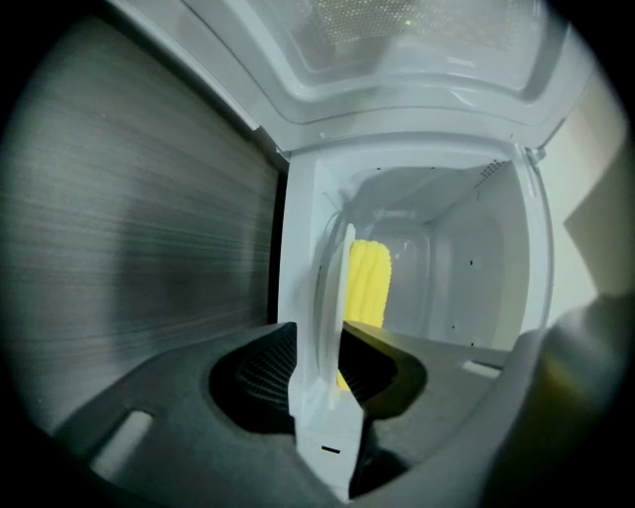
What distance is the spot at pixel (216, 235) from the camera at in mm? A rough figure will do. Just the number.
=> 86
I need to know: is the spot at pixel (377, 237) nearer the camera than the spot at pixel (272, 210) is?
=> No.
In this picture, how far from the camera is the spot at pixel (366, 221) in mm? A rough figure will do. Just the number.
=> 318
Estimate how far from the lens the spot at pixel (276, 137) is. Report lengths in mm. A rough figure will do. Just the number.
=> 100
Is the spot at pixel (307, 344) at less than 200mm from the camera?
=> Yes.
Looking at this photo, what's the depth of the spot at pixel (308, 236) in mm? A rough figure will do. Just the number.
=> 118
Estimate the distance that separates the spot at pixel (272, 210) and the spot at pixel (366, 221). Report lengths in mm. A rough figure will do. Just the number.
=> 239
What's the distance between the spot at pixel (377, 237) and the spot at pixel (216, 235) in mm? A rough figure will do. Just the number.
=> 327
